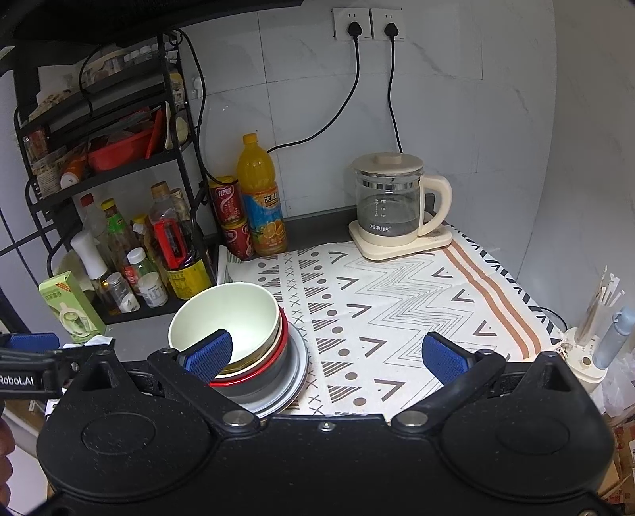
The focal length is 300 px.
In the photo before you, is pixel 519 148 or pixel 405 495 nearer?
pixel 405 495

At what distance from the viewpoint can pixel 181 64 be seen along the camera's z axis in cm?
44.6

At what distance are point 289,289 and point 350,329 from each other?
0.513ft

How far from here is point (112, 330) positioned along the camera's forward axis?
1.680 feet

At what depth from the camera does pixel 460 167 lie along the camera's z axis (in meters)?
0.757

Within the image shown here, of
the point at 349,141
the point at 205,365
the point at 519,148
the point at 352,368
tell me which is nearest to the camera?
the point at 205,365

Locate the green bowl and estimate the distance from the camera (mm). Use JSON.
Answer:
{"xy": [234, 313], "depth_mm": 411}

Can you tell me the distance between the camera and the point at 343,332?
1.549 ft

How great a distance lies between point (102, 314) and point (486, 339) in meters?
0.772

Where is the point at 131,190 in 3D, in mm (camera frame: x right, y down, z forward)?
(-451, -167, 568)

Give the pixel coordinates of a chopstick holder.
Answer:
(587, 337)

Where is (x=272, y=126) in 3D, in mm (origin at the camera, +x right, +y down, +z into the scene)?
(-116, -294, 590)

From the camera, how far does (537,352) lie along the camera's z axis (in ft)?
1.274

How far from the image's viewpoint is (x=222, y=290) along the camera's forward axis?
1.322 feet

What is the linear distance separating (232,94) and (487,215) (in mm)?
842

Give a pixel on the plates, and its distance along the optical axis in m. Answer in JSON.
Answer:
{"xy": [295, 364], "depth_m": 0.377}

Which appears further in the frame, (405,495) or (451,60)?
(451,60)

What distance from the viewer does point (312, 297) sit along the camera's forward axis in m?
0.549

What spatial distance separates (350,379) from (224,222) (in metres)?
0.426

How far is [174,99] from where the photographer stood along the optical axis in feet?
1.305
